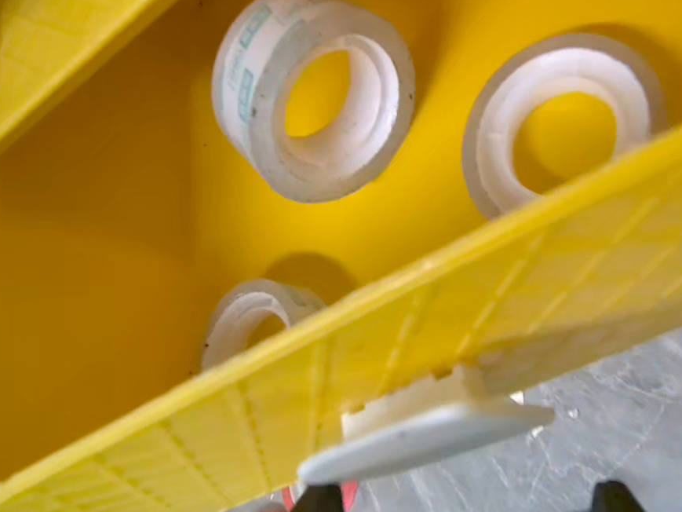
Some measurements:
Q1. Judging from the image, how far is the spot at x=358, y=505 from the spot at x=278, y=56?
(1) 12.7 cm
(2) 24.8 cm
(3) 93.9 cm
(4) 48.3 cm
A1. (2)

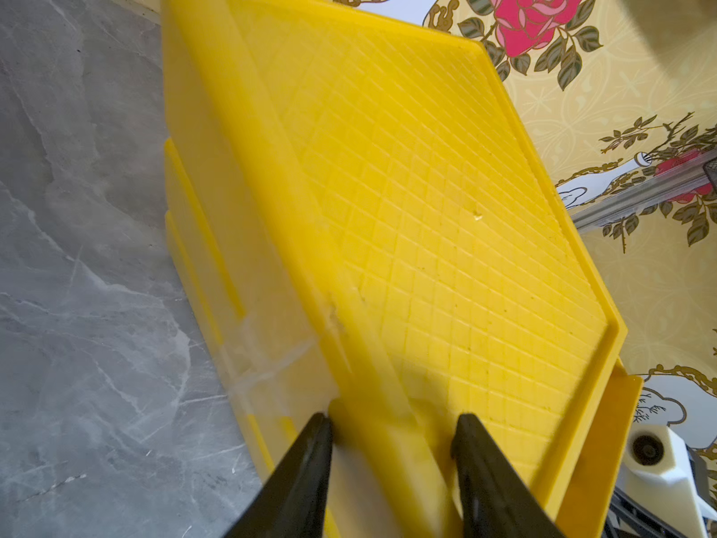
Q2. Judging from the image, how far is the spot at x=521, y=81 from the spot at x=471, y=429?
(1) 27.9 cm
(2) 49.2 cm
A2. (2)

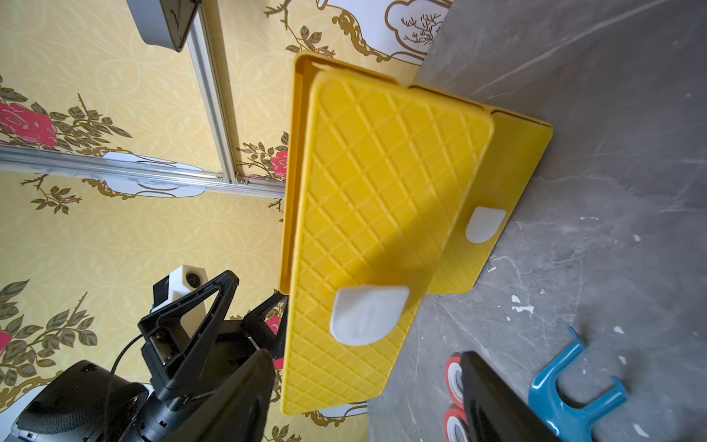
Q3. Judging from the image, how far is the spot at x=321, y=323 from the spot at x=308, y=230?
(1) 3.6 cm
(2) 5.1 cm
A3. (2)

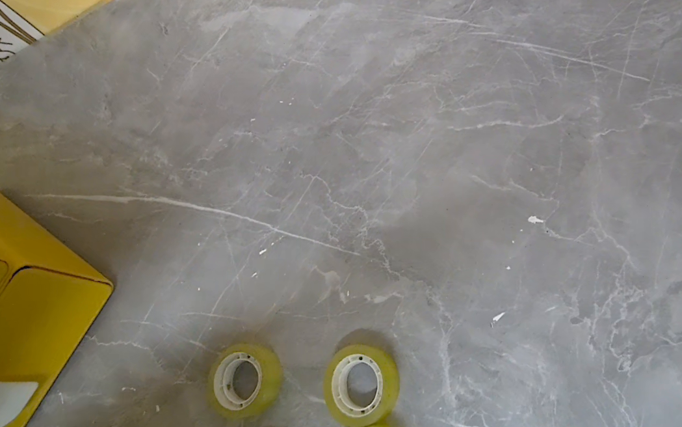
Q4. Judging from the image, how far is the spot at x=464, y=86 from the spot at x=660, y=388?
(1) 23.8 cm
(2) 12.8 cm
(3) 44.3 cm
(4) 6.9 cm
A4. (1)

